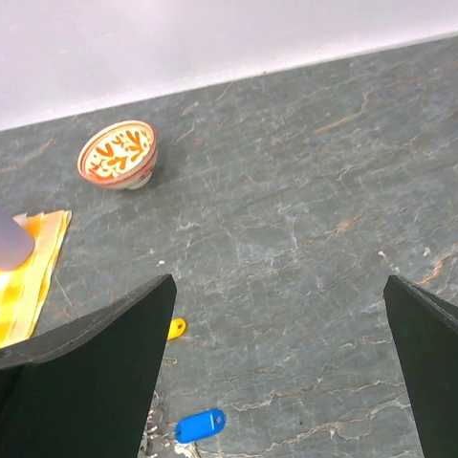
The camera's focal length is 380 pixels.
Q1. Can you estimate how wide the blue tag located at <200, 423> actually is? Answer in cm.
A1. 2

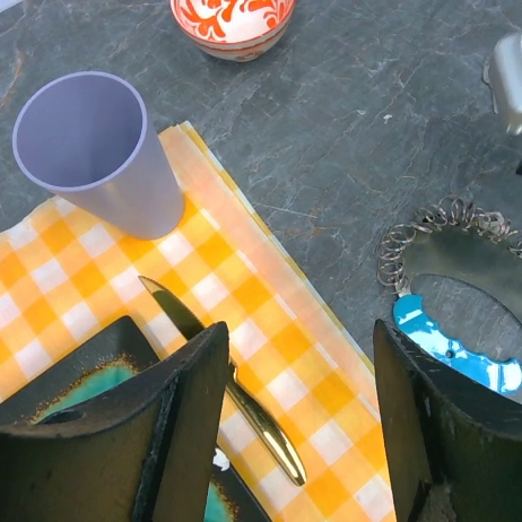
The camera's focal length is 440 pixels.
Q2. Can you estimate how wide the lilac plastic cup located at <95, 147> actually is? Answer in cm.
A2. 8

